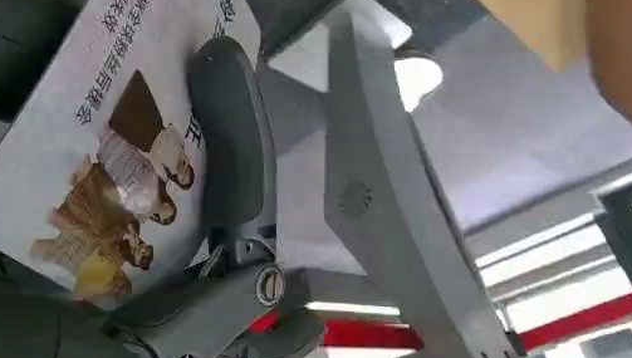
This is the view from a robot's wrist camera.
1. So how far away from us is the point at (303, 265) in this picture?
316 cm
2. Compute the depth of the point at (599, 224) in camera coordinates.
322 cm
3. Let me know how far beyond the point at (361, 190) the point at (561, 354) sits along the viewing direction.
215 cm
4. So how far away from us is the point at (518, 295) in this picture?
353 cm
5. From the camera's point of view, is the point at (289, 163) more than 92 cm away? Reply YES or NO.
YES
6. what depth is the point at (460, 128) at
222 cm
